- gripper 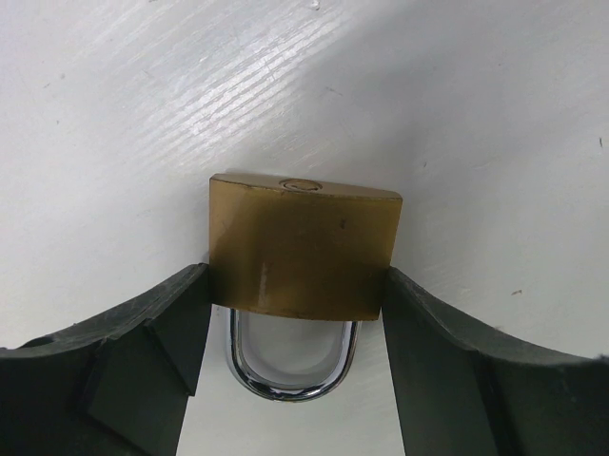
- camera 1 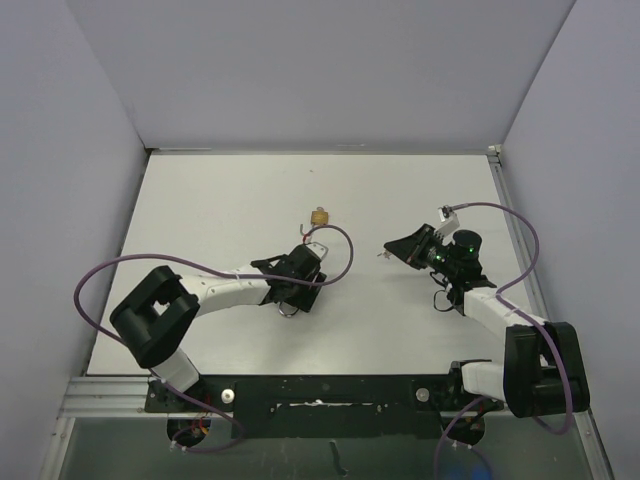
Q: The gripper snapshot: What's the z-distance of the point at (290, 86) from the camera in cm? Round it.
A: Approx. 13 cm
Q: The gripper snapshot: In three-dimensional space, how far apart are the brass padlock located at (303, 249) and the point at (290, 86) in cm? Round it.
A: Approx. 6 cm
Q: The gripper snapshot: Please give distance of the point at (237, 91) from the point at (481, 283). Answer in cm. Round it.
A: Approx. 12 cm
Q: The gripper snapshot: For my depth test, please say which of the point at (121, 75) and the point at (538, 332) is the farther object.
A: The point at (538, 332)
